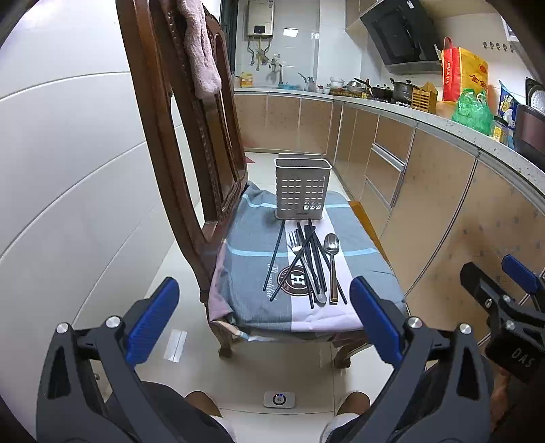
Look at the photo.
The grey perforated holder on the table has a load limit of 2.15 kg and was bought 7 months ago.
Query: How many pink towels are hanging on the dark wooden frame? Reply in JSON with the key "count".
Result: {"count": 1}
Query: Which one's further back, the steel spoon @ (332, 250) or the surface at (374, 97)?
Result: surface at (374, 97)
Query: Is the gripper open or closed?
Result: It looks open.
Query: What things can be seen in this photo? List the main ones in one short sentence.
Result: There is a cloth-covered table with cutlery and a grey basket, a dark wooden frame with a pink towel, a kitchen counter with pots and bags, a range hood, and black and blue robot parts.
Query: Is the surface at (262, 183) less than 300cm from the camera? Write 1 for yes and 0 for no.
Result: 1
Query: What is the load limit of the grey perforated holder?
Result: The load limit of the grey perforated holder is 2.15 kg.
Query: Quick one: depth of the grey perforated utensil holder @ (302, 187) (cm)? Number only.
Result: 53.1
